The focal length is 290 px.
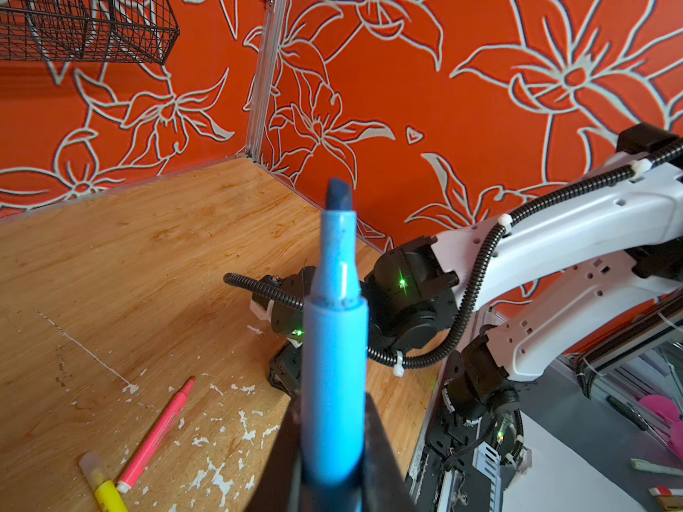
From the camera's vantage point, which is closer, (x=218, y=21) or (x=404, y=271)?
(x=404, y=271)

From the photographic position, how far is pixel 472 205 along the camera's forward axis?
672mm

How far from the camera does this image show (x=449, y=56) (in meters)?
0.574

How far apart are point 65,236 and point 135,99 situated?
0.920ft

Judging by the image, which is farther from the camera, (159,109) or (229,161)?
(229,161)

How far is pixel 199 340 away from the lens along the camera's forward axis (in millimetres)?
427

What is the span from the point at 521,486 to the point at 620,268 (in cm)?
35.1

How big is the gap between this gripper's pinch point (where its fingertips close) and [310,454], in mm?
28

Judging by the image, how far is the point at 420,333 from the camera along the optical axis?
0.864 ft

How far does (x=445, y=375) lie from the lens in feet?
1.802

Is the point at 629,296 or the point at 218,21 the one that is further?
the point at 218,21

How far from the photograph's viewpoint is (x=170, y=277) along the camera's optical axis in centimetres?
47.8

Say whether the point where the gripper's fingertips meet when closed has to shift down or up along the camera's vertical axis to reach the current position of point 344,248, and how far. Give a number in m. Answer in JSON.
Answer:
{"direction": "up", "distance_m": 0.049}

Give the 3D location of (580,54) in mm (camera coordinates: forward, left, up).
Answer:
(492, -396, 314)

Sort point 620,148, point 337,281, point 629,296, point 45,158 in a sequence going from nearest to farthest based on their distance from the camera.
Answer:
point 337,281 < point 620,148 < point 629,296 < point 45,158

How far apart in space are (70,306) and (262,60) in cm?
68.5

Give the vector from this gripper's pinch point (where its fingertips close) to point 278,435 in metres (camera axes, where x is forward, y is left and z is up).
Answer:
(-0.024, 0.009, 0.006)

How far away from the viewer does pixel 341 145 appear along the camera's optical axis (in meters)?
0.760

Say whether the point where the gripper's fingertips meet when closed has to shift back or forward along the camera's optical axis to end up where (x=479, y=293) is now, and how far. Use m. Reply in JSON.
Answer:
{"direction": "forward", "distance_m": 0.167}

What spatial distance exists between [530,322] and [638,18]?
46.9 centimetres

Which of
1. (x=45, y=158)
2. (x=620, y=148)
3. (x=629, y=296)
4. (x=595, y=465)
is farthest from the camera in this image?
(x=595, y=465)

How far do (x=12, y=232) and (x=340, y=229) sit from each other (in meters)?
0.647

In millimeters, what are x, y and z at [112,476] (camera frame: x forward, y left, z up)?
(299, 245, -220)

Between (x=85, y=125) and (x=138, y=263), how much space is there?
264 mm

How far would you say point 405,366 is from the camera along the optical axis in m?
0.284

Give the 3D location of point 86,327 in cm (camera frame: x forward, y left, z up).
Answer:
(38.1, 35.5, -9.3)

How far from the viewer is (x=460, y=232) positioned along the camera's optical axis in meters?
0.279
